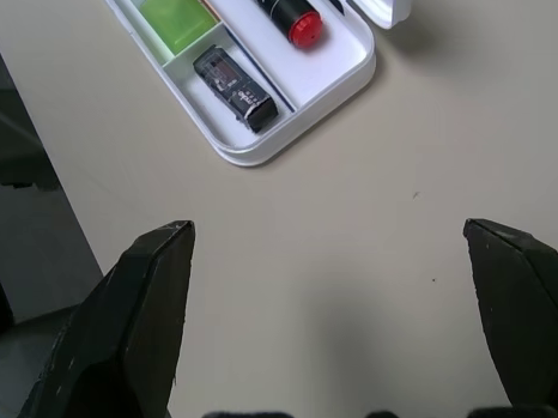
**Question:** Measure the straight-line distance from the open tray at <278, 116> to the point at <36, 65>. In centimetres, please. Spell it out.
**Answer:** thirteen centimetres

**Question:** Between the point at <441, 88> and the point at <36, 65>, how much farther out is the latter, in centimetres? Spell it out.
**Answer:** four centimetres

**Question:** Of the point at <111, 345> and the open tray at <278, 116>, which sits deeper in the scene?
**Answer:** the open tray at <278, 116>

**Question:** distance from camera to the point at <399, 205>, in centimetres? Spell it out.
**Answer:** nineteen centimetres

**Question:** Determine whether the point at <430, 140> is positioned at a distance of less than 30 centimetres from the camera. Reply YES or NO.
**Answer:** YES

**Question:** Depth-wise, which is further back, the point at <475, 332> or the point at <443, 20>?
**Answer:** the point at <443, 20>

